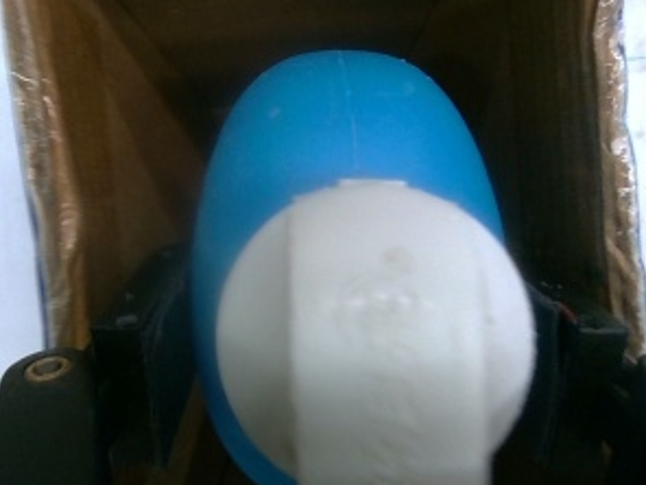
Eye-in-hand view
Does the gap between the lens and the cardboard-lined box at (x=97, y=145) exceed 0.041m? Yes
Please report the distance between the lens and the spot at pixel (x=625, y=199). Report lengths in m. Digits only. 0.078
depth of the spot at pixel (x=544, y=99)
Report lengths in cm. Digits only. 9.4
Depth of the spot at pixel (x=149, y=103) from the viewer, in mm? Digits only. 114
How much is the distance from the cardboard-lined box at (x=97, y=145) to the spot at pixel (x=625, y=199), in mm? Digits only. 95
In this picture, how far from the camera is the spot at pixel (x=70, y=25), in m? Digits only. 0.086
